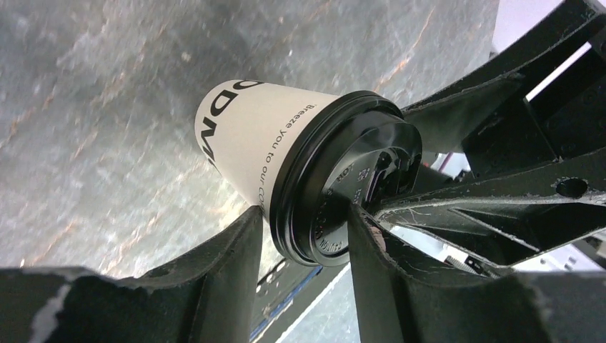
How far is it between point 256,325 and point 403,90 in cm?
31.8

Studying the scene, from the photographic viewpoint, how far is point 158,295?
44 millimetres

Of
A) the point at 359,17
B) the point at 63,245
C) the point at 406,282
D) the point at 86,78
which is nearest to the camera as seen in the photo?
the point at 406,282

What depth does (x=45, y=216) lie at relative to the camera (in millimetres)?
162

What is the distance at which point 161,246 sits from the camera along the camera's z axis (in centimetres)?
21.8

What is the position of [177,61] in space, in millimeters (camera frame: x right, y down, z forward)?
(-75, -64, 176)

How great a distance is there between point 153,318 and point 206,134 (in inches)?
5.64

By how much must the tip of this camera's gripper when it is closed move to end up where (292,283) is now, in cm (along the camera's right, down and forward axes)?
(-1.6, 11.2, 21.4)

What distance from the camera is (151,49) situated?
0.17 m

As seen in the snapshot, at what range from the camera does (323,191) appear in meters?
0.12

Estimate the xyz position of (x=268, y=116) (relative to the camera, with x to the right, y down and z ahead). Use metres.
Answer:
(-0.019, -0.026, 0.146)

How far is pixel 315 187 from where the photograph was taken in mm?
121

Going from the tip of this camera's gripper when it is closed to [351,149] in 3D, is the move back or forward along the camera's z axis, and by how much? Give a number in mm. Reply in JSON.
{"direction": "back", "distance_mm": 27}

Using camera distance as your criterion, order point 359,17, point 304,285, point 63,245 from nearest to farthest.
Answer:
point 63,245 < point 359,17 < point 304,285

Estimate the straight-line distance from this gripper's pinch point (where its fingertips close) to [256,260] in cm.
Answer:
3.5

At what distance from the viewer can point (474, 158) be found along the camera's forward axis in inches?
7.76

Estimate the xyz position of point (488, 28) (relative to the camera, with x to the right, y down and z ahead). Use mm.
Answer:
(273, -218, 462)

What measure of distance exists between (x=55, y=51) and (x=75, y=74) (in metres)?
0.01

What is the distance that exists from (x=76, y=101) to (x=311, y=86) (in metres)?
0.16

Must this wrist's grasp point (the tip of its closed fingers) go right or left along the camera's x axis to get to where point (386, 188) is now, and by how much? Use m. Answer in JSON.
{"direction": "right", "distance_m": 0.042}

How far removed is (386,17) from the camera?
0.946ft

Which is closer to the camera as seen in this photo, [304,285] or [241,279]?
[241,279]

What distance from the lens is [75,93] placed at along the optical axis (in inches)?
5.88

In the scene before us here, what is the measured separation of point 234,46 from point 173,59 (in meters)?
0.04

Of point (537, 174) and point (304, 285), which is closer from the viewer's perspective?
point (537, 174)

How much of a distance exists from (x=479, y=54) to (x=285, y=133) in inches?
18.56

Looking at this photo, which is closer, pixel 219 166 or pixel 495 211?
pixel 495 211
